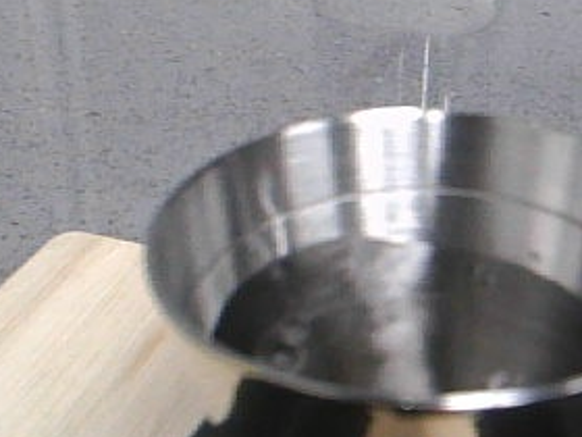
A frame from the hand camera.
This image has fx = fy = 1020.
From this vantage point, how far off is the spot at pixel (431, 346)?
Around 0.109 meters
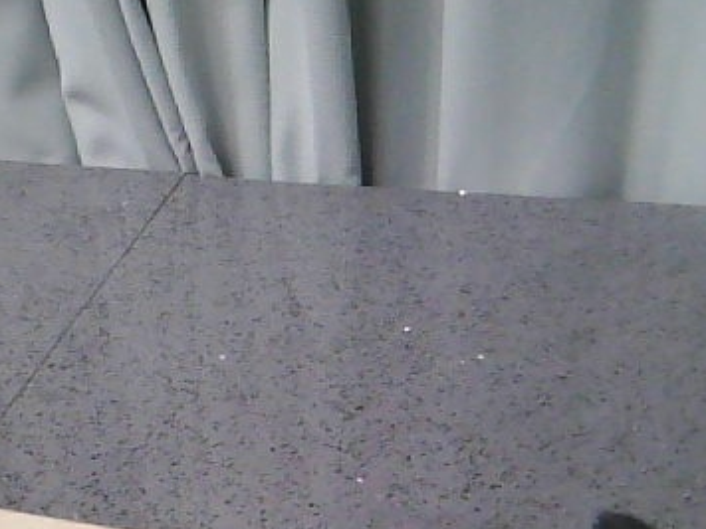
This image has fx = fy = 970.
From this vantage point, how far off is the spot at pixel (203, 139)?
Around 0.639 meters
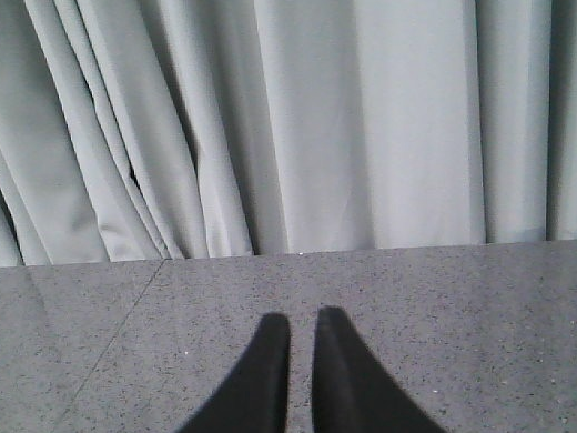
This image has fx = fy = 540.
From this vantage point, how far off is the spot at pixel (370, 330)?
Around 0.551 meters
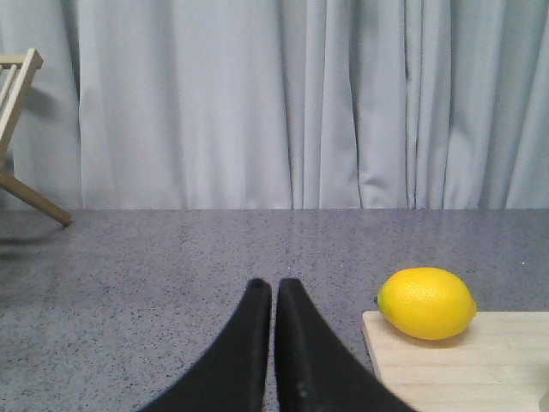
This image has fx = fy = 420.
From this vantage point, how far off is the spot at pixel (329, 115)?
Around 0.690 meters
